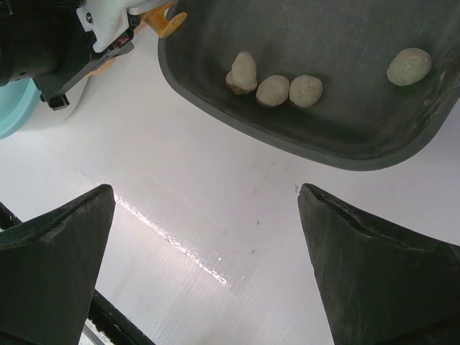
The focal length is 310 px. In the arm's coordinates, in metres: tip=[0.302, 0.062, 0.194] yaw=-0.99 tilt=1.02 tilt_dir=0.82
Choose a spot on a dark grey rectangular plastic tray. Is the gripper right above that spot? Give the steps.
Dark grey rectangular plastic tray: at (334, 24)
Where the gripper would land: (268, 184)
Offset right in the image: about 0.069 m
Offset up in the image: about 0.159 m
Image right, in the arm's axes = (cos(yaw), sin(yaw)) = (cos(-0.99), sin(-0.99)) = (0.549, -0.836)
Image up, in the arm's axes = (-sin(yaw), cos(yaw)) = (0.836, 0.549)
Move = offset right * image right + offset up * image up = 0.069 * (0.549, -0.836) + 0.159 * (0.836, 0.549) = (0.171, 0.030) m
Target = tip + move = (0.302, 0.062) + (0.171, 0.030) = (0.473, 0.092) m
Length of the move = sqrt(0.171^2 + 0.030^2) = 0.174 m
Lined up (within 0.02 m)? 0.174 >= 0.02, so no
